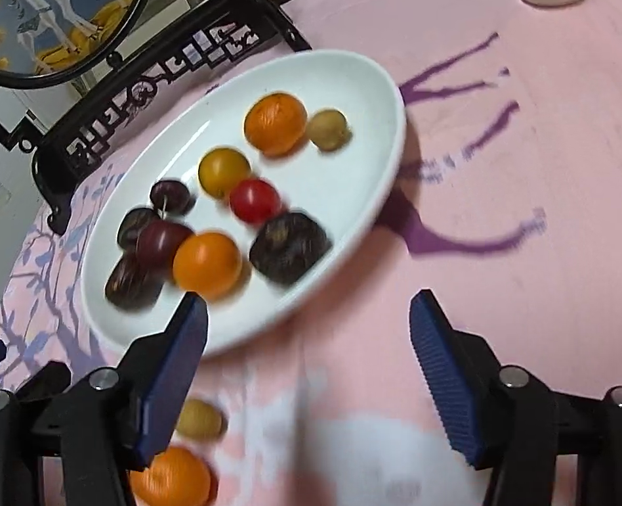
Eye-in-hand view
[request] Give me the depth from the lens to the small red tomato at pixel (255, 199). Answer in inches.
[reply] 8.9 inches.
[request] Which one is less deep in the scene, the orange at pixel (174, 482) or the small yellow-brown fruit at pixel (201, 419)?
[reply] The orange.
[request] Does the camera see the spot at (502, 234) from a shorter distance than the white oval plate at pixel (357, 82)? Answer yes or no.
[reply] Yes.
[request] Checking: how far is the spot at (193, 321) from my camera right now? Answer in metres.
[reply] 0.109 metres.
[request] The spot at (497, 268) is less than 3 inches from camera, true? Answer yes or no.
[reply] No.
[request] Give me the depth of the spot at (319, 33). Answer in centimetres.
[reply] 38.5 centimetres.
